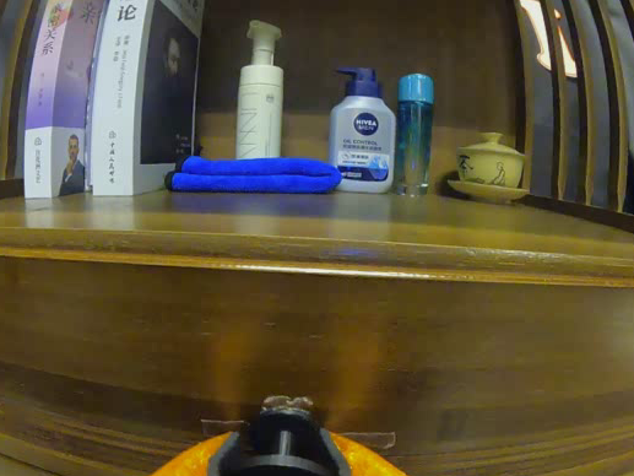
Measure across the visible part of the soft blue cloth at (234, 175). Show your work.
Physical size ≈ 13.4 cm
Endpoints: (172, 175), (341, 175)
Size in pixels = 341 - 172 = 169 px
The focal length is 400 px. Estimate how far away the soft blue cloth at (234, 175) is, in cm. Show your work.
Depth = focal length × physical size / size in pixels = 400 × 13.4 / 169 = 31.7 cm
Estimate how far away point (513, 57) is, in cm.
38.4
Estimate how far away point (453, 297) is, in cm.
12.6
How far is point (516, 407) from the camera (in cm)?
13.7
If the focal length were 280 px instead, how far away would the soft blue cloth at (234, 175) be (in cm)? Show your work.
Depth = focal length × physical size / size in pixels = 280 × 13.4 / 169 = 22.2 cm
